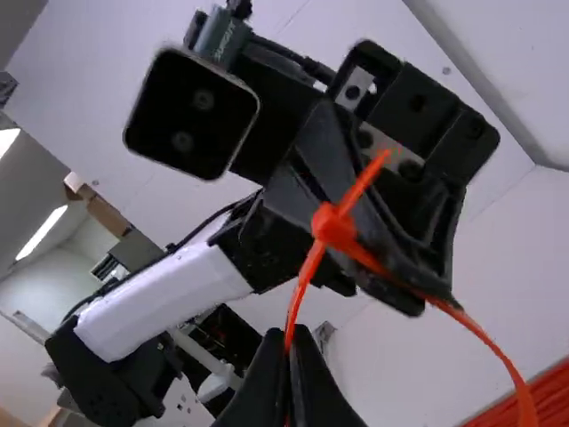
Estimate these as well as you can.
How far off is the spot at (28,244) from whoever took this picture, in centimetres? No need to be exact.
The spot at (28,244) sits about 465 centimetres away.
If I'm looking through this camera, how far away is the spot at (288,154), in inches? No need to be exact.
5 inches or so.
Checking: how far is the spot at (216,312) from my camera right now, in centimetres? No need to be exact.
That's 191 centimetres.
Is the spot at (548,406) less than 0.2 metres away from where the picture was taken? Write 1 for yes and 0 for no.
0
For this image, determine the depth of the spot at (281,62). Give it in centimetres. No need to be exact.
Somewhere near 20 centimetres.
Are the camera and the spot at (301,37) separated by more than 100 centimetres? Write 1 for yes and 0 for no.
0
